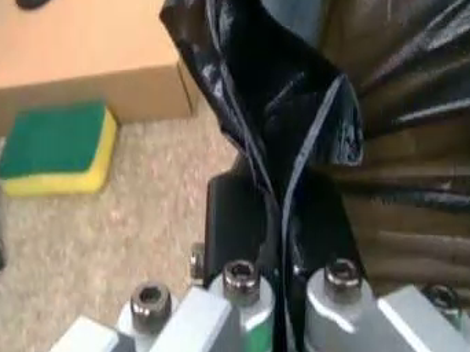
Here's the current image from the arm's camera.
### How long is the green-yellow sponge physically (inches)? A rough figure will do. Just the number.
5

